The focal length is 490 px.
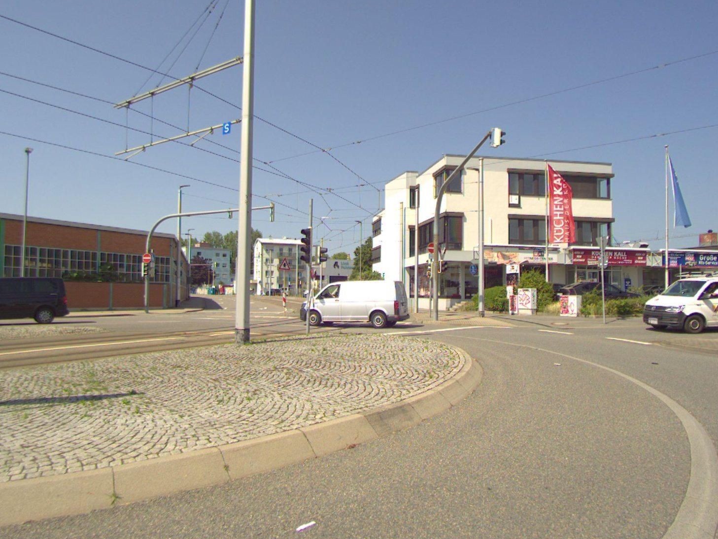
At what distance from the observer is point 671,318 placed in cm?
1798

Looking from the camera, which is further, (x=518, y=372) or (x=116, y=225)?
(x=116, y=225)

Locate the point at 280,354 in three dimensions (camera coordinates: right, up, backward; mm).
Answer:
(-1537, -1575, -9313)

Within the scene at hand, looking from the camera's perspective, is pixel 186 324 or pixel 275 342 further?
pixel 186 324

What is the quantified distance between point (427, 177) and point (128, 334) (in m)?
30.5

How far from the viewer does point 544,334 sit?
16178 millimetres

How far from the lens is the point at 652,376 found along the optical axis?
27.6 feet

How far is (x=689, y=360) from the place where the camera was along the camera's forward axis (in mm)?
10550

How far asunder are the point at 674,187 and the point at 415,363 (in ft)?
74.8

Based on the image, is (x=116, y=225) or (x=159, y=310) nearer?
(x=159, y=310)

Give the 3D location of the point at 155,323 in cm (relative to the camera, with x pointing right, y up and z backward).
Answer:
(-833, -210, -1943)

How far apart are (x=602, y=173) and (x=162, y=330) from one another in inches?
1434

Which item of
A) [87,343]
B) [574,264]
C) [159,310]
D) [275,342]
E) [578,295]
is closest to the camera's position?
[275,342]

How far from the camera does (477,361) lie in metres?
9.12

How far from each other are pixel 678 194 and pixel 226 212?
82.3 feet

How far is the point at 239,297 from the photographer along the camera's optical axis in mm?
11938

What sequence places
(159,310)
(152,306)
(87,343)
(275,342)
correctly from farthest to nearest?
(152,306) > (159,310) > (87,343) > (275,342)

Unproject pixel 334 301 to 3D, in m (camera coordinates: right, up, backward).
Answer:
(-1.08, -1.31, -20.95)

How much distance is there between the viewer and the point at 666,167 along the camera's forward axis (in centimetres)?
2500

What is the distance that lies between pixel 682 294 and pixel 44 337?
21.5m

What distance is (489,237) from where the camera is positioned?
3792cm

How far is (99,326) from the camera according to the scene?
1676cm

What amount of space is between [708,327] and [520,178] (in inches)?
873
